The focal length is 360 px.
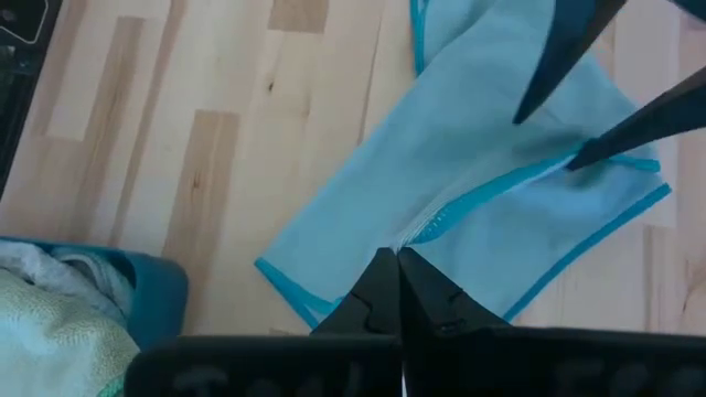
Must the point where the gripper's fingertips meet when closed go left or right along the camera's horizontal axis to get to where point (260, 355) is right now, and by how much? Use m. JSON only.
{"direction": "left", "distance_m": 0.020}

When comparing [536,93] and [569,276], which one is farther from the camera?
[569,276]

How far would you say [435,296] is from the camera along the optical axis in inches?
2.87

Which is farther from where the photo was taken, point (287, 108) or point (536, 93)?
point (287, 108)

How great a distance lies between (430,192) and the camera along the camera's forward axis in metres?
0.252

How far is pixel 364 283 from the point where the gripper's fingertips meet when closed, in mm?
32

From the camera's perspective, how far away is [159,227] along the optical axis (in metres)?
0.265

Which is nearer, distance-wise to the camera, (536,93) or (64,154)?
(536,93)

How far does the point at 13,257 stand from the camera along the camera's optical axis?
19.6 cm

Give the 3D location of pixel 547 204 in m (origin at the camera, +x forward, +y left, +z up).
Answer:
(0.240, -0.131, -0.002)

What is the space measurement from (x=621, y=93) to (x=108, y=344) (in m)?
0.353

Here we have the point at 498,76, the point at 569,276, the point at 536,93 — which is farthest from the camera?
the point at 498,76

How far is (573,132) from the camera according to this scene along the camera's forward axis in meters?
0.249

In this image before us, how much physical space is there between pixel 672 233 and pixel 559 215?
0.076 meters

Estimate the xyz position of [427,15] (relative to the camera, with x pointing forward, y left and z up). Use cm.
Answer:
(27.5, -5.7, 14.3)

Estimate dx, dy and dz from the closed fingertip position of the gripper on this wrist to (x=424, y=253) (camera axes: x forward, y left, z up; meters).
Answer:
(0.135, -0.037, -0.017)

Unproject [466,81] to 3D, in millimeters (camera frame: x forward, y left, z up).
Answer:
(260, -82, 88)

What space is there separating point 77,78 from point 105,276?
0.621ft

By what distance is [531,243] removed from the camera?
0.240 m

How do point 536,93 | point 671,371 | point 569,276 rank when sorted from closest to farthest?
point 671,371, point 536,93, point 569,276

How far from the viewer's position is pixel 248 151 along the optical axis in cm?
27.0

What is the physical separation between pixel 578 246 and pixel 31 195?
407 mm

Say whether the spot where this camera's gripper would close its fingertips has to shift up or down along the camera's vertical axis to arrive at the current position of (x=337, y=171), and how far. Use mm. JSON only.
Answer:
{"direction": "up", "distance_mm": 40}

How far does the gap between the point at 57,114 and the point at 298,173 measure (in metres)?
0.207

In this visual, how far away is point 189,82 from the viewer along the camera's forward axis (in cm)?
28.3

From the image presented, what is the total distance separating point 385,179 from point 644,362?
223 mm

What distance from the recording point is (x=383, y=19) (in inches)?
11.01
